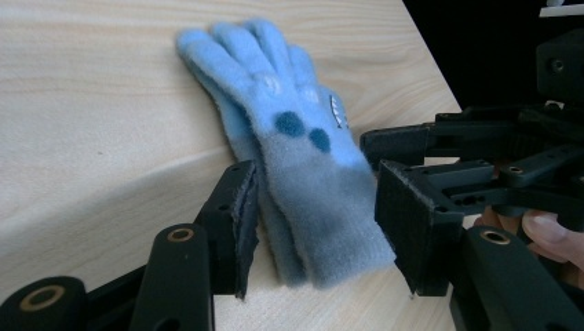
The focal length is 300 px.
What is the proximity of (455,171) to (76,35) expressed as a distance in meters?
0.145

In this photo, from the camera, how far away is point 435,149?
178mm

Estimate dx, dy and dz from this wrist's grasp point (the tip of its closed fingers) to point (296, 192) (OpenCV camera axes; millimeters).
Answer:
(-8, 3, 7)

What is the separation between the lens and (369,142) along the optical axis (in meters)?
0.168

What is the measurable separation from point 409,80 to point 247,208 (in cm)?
27.5

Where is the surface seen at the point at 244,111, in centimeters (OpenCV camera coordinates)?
(-2.1, -2.4, 12.9)

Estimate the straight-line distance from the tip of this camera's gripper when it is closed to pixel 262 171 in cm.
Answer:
2.5

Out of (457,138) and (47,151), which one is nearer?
(47,151)

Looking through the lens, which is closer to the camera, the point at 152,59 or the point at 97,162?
the point at 97,162

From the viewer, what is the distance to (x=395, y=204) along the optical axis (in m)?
0.086

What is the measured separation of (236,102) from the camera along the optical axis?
0.129m

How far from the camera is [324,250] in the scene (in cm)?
11.6

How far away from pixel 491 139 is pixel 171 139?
0.172 m

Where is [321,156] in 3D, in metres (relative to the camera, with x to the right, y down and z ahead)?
(0.013, -0.004, 0.132)

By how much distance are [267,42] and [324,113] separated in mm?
46

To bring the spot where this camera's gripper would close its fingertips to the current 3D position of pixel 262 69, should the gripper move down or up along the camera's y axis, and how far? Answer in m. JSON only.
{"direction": "up", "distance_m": 0.051}

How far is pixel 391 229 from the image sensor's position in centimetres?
8.8

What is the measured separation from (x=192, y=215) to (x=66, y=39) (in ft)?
0.254

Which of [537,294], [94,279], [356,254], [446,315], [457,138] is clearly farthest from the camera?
[446,315]

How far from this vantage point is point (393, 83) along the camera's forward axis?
275 mm

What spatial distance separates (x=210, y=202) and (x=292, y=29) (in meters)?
0.162

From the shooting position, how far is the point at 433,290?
0.072 meters

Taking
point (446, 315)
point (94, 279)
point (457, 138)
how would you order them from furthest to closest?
point (446, 315) → point (457, 138) → point (94, 279)

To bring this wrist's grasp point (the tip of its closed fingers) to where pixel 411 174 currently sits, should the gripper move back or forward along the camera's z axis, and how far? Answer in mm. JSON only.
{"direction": "back", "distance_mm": 27}

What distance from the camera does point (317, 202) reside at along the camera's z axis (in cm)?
12.3

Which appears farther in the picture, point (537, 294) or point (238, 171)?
point (238, 171)

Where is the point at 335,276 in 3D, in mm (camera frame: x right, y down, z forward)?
(16, 42, 113)
